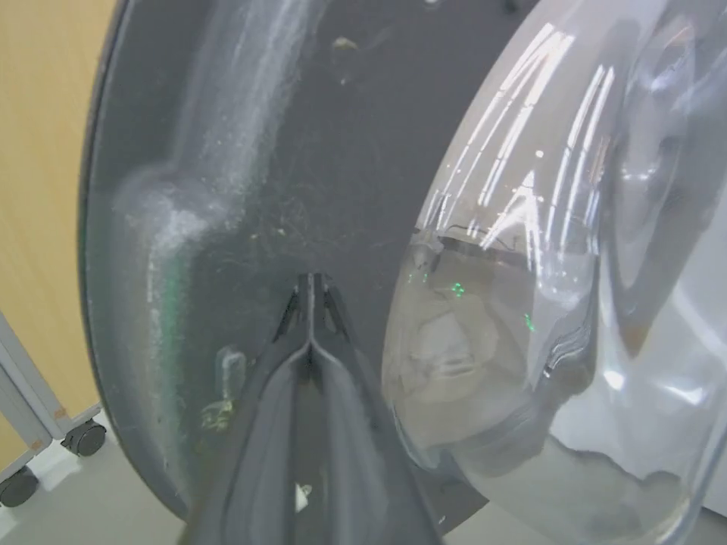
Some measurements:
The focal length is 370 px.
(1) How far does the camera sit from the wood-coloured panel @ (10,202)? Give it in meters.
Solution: 0.480
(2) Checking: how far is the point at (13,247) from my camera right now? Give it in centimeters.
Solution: 49.7
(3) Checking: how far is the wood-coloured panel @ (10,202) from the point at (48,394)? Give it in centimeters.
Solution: 35.1
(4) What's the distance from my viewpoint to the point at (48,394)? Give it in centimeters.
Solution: 59.8
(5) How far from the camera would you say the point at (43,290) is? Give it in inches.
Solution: 21.5
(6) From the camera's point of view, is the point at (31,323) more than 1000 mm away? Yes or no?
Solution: no
